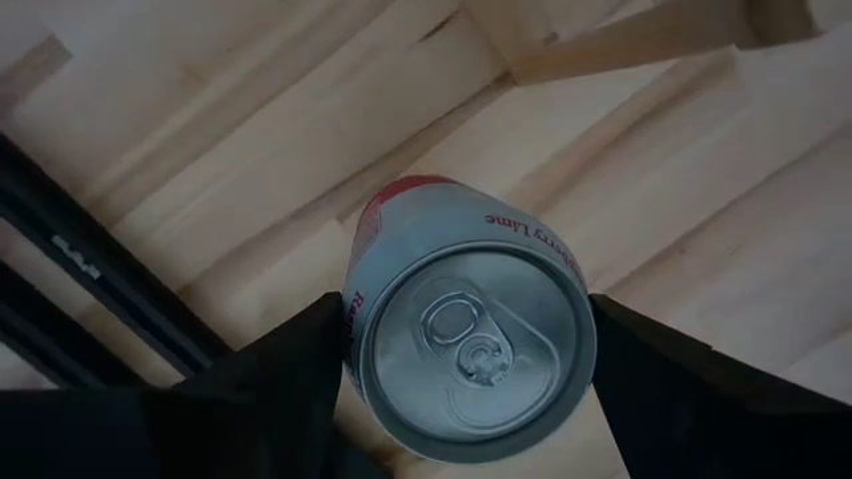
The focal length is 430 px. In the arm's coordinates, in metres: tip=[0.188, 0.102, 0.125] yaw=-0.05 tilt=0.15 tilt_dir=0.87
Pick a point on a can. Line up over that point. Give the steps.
Can: at (469, 354)
Spot straight below the gripper: (468, 318)
Gap right in the picture: about -0.003 m
Gap up in the picture: about -0.002 m
Picture right, in the arm's axes = (cos(yaw), sin(yaw)) = (cos(-0.05), sin(-0.05)) = (0.999, -0.050)
Picture up, in the arm's axes = (-sin(yaw), cos(yaw)) = (0.050, 0.999)
Move = gap right * picture right + gap up * picture up = -0.003 * (0.999, -0.050) + (-0.002) * (0.050, 0.999) = (-0.003, -0.002) m
Goal = tip + move = (0.188, 0.102) + (-0.003, -0.002) = (0.185, 0.100) m
Distance to move = sqrt((-0.003)^2 + (-0.002)^2) = 0.004 m
Lined up before moving (within 0.02 m)? 0.004 < 0.02, so yes
